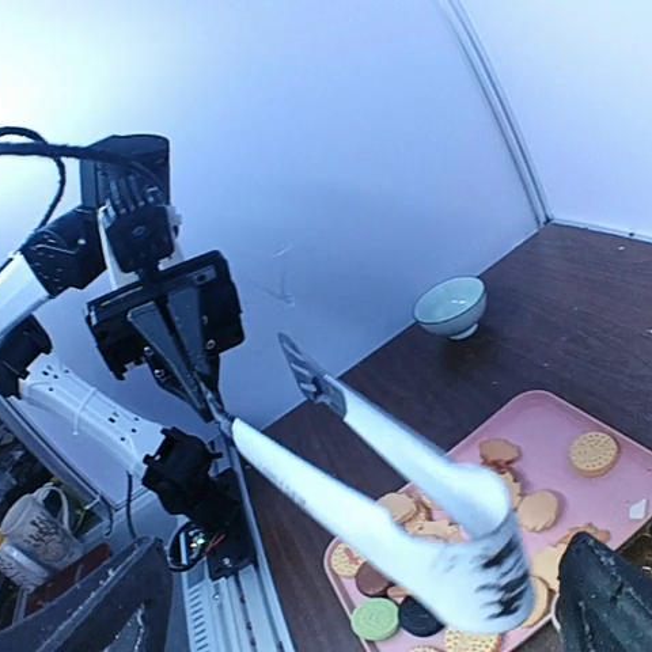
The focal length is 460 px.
With the gripper fixed, is moving the pink rectangular plastic tray at (537,420) to the right what it would take to align them? Answer yes or no.

no

Would a 200 mm advance of the gripper push its fingertips past the spot where they're even with the pink rectangular plastic tray at (537,420)? Answer yes or no.

no

Does the small tan cookie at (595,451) need moving right or left to be centred horizontally in the frame?

left

